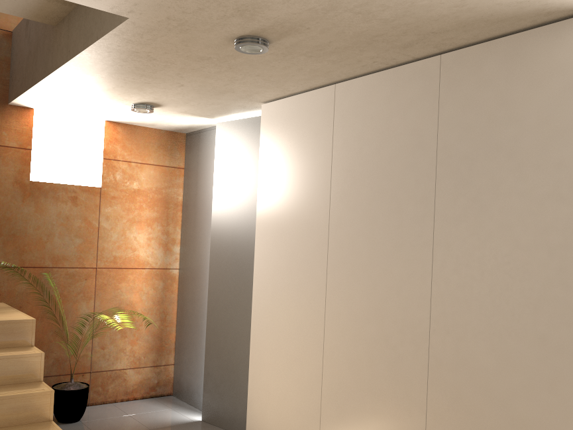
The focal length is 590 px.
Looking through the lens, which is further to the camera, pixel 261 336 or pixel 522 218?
pixel 261 336

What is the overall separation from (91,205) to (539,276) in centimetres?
384

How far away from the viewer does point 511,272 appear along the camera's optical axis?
103 inches

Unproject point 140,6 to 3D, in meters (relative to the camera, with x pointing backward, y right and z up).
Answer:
(-2.60, -0.64, 0.92)

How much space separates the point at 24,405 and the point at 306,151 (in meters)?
2.30

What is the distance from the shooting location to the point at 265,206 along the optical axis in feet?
13.7

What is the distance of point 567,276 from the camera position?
7.96 feet

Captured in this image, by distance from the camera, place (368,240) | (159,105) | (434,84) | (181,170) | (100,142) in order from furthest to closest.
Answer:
(181,170) → (100,142) → (159,105) → (368,240) → (434,84)

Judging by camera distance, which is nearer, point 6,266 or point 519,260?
point 519,260

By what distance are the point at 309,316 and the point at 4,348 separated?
1976mm

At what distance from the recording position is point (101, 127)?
208 inches

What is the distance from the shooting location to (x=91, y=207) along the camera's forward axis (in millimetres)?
5135

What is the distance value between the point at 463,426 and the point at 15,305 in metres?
3.64

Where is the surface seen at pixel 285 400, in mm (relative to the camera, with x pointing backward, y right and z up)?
(-3845, -4, -1222)

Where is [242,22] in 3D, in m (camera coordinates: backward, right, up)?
(-2.75, -0.20, 0.89)

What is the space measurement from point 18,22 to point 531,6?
4.12 metres

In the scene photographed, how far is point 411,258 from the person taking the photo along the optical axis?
308 centimetres

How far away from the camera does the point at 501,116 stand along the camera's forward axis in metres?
2.73

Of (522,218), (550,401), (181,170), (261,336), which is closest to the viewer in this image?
(550,401)

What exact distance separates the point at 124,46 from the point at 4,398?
209 cm

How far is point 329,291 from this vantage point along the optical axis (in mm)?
3577

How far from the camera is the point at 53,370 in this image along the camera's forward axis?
4926mm

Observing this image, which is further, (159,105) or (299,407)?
(159,105)
